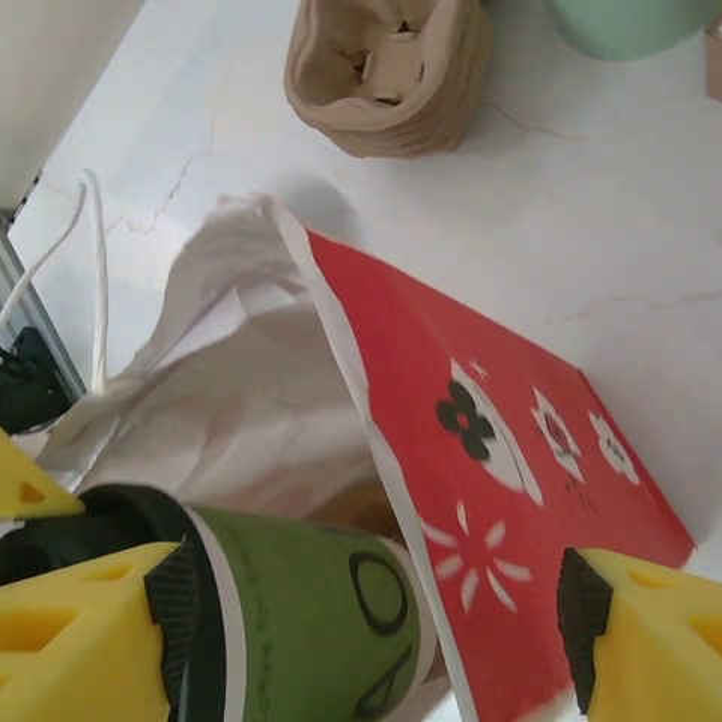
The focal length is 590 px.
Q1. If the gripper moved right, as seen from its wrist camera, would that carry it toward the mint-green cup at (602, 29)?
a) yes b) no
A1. a)

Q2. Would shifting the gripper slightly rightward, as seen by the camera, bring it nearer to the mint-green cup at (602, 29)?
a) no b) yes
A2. b)

